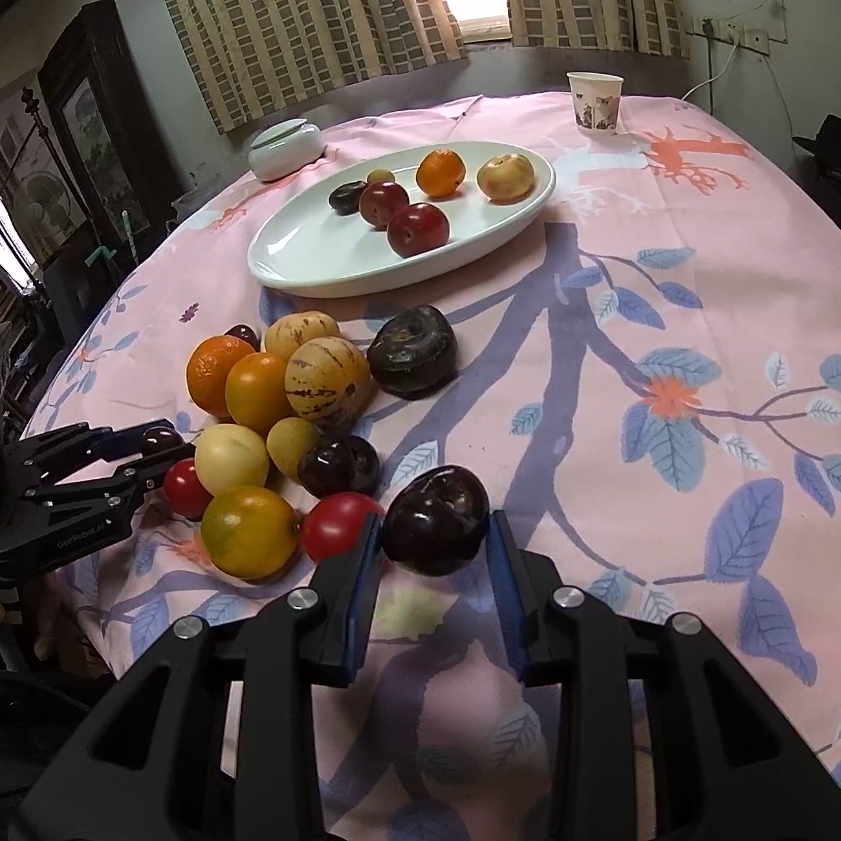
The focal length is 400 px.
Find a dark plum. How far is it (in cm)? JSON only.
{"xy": [436, 524], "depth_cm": 10.7}
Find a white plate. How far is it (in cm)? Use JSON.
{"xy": [314, 252], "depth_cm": 30.2}
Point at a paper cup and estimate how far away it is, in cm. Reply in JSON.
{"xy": [595, 112], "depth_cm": 34.9}
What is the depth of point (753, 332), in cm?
16.0
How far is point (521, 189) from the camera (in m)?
0.264
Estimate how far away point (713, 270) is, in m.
0.185
